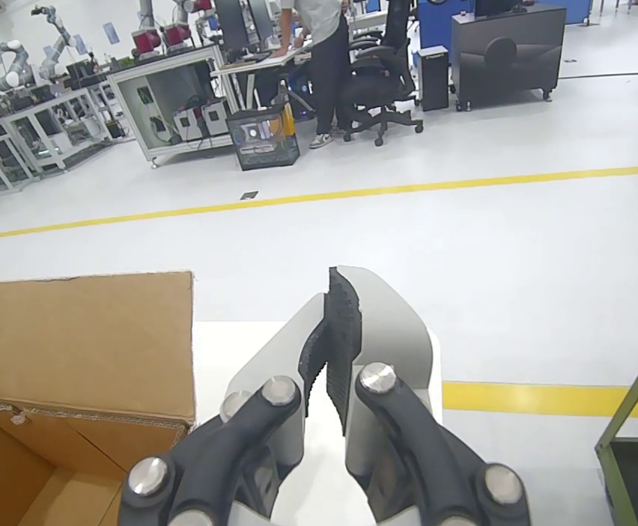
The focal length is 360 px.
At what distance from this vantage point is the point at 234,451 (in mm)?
70

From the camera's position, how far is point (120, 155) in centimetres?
427.5

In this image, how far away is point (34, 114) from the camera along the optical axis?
4.042m

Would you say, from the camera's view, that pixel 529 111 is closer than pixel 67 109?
Yes

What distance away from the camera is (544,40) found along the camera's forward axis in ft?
8.626

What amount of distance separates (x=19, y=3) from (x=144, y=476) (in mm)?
7483

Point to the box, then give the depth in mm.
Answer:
[16,475], 397 mm

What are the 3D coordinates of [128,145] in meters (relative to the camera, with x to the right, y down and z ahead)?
(-2.372, -1.444, 4.600)

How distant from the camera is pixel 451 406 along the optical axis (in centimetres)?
100.6

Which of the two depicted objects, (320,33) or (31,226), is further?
(31,226)

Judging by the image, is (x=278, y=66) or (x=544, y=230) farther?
(x=278, y=66)

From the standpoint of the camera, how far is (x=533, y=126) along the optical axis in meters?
2.509

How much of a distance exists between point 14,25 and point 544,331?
24.362 ft

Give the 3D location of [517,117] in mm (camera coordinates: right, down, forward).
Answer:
(1497, -1113, 2702)

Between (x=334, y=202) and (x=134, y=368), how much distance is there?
1.983 m

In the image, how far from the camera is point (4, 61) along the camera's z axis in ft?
13.265

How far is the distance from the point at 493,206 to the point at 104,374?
6.173 feet

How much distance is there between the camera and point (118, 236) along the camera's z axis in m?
2.492
